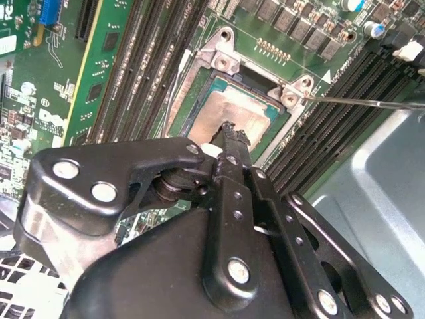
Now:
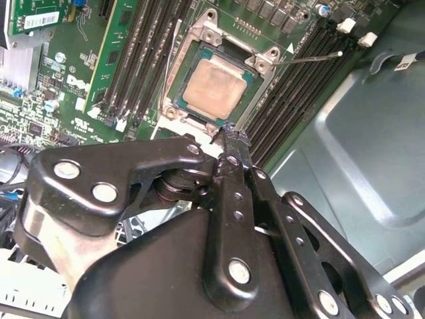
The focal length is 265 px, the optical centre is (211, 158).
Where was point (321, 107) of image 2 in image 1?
[359, 145]
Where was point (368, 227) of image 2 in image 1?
out of view
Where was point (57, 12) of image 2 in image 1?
[14, 37]
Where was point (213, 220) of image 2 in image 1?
on the gripper
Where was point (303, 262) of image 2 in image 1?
on the gripper
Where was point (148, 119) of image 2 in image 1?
hidden
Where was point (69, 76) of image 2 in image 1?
[41, 110]
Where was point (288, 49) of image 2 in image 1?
[324, 78]
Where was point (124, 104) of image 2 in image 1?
hidden
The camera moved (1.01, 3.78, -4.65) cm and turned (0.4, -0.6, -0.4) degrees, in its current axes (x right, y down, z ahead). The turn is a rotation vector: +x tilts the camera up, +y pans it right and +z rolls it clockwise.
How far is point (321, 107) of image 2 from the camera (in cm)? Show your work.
In image 1: (359, 145)
Lens distortion: small
Corrected for the turn = (359, 145) rotated by (-0.4, 0.6, 0.4) degrees = (363, 148)
Parallax in x = 363 − 321 = 42 px
Pixels from centre = 363 − 211 = 152 px
Depth = (focal length × move right − pixels from centre × move ahead) ÷ parallax = (265 × 1.01 − 152 × (-4.65)) ÷ 42 = (267.65 − (-706.8)) ÷ 42 = 974.45 ÷ 42 = 23.2 cm
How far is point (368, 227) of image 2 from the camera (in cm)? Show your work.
In image 1: out of view, so can't triangulate
Depth ≈ 14.4 cm
